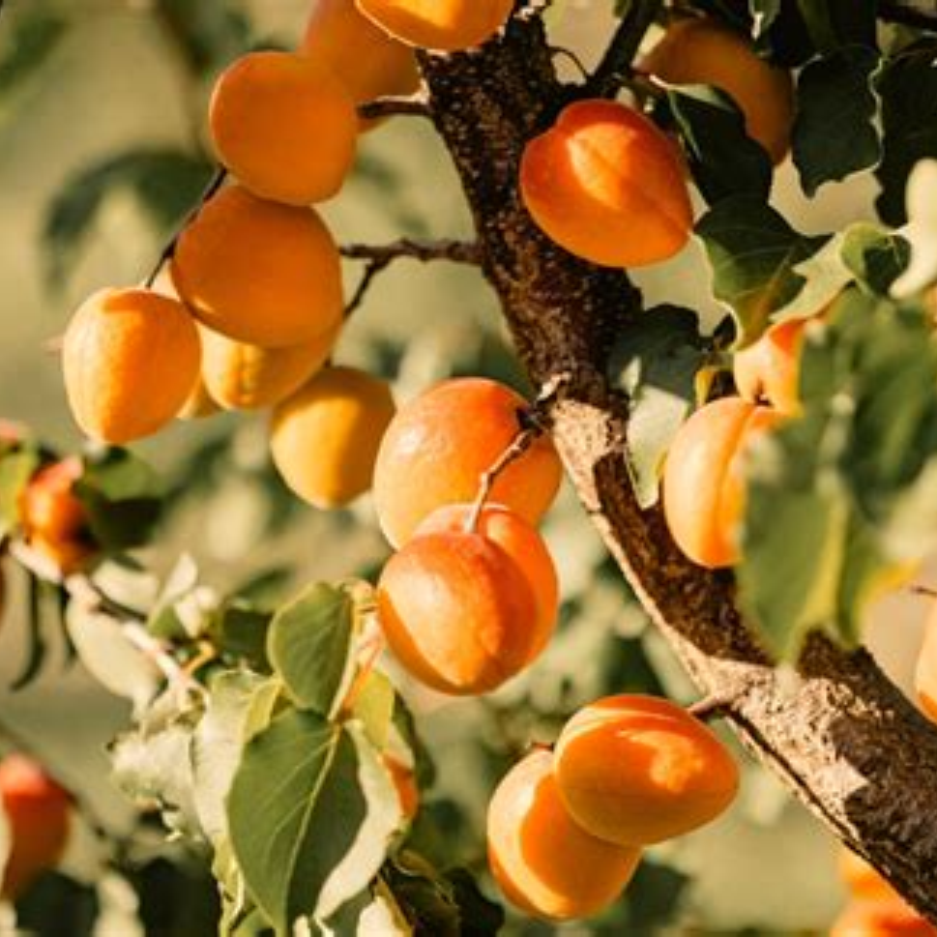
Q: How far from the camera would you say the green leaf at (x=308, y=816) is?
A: About 91.7 cm.
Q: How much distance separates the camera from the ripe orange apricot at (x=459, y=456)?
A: About 94.5 cm.
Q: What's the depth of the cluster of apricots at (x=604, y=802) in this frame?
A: About 91.2 cm.
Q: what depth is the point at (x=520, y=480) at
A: About 96.0 cm.
